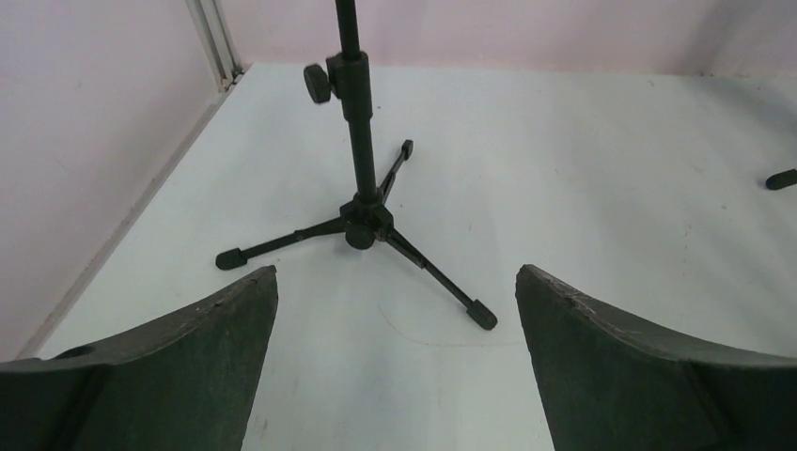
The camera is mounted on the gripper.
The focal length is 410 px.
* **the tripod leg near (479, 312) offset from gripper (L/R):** right 5.5 centimetres
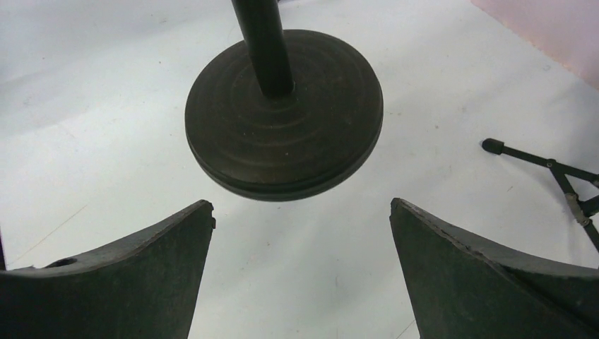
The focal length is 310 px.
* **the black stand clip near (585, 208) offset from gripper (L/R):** right 28.4 centimetres
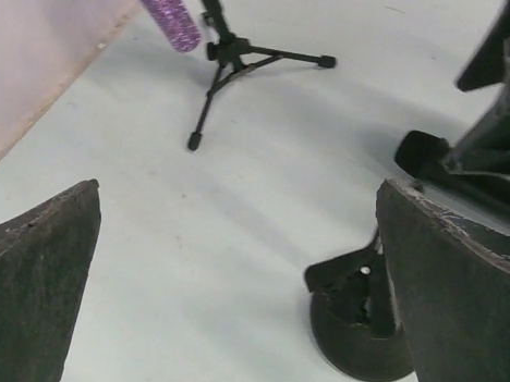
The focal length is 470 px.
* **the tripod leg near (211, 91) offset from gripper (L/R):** left 3.3 centimetres
